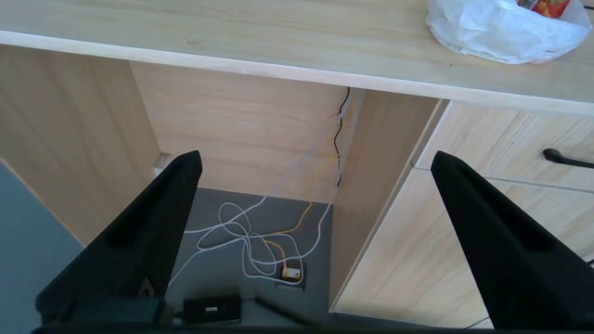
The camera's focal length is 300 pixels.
Prompt: Camera-to-point at 40,259 range? Tell me briefly.
Response: Looks like 45.6 in.

Prompt: Judging by depth only, is the point at 197,211 nearer to the viewer than the point at 235,21? Return a boolean.
Response: false

Prompt: Between the point at 486,64 and the point at 267,170, which is at greater depth? Answer in a sentence.
Response: The point at 267,170 is further.

Prompt: For the point at 561,75 and the point at 195,256, which is farther from the camera? Answer in a sentence.
Response: The point at 195,256 is the more distant one.

Prompt: How far off is the point at 235,21 from the point at 561,75? Tell me briefly.
Response: Around 17.4 in.

